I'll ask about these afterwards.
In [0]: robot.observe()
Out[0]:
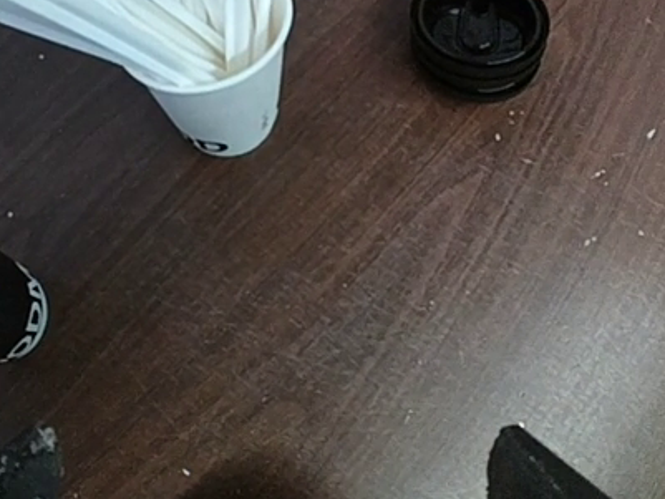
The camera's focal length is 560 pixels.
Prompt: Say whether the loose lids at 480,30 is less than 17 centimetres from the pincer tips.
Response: No

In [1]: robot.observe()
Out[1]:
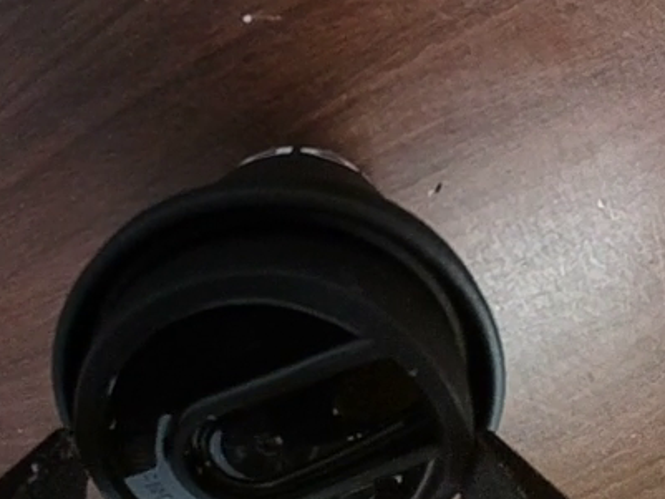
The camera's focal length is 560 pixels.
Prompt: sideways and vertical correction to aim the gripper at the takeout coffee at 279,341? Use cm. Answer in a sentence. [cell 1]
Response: The move is 0.1 centimetres to the right and 2.5 centimetres up.

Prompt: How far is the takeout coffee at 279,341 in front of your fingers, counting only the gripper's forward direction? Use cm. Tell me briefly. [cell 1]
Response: Approximately 0.6 centimetres.

